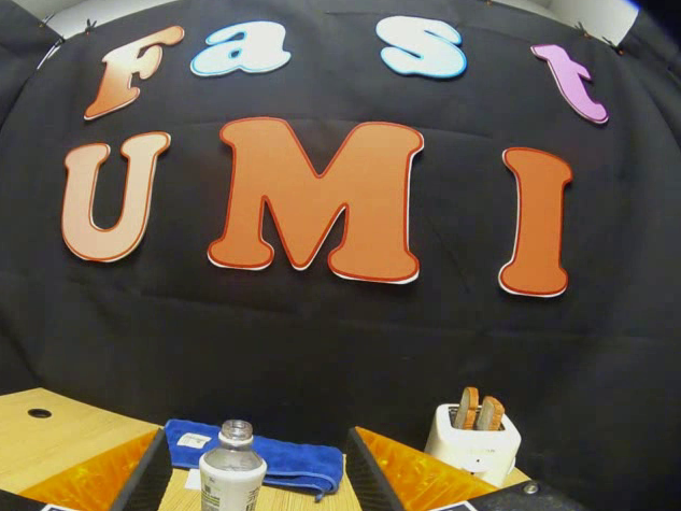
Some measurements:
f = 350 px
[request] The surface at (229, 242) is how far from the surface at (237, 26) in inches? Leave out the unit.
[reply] 24.0
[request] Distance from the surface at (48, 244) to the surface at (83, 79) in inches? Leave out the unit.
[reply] 21.6
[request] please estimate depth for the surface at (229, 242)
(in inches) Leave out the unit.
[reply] 22.0
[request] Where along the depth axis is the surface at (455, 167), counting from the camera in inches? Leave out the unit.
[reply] 21.8
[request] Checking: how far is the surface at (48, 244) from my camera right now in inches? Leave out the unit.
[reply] 22.7
